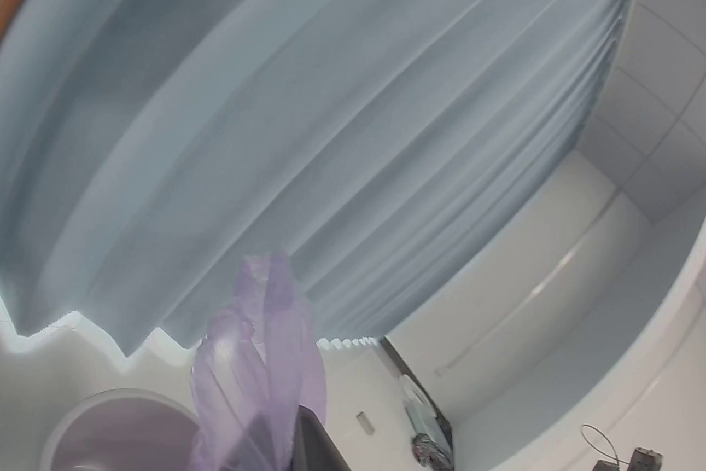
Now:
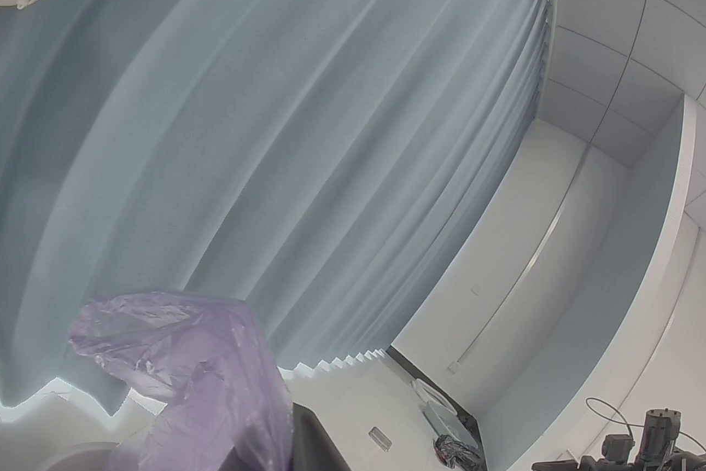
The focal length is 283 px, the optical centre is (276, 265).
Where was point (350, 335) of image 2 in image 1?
[355, 319]
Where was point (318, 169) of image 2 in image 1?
[382, 151]
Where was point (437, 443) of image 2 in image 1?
[414, 440]
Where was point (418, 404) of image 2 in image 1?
[402, 399]
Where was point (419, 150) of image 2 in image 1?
[469, 154]
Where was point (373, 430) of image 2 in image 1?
[360, 415]
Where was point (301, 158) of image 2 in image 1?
[368, 136]
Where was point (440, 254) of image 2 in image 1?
[455, 258]
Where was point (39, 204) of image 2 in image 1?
[107, 125]
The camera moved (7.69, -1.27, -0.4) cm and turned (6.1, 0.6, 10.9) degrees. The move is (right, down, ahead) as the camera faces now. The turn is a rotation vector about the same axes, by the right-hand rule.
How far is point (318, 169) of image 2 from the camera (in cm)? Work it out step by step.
Match in image 1: (382, 151)
Lens distortion: too large to triangulate
Depth by eye ≈ 53.0 cm
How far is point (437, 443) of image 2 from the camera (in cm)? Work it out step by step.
Match in image 1: (414, 440)
Lens distortion: too large to triangulate
Depth by eye ≈ 125.9 cm
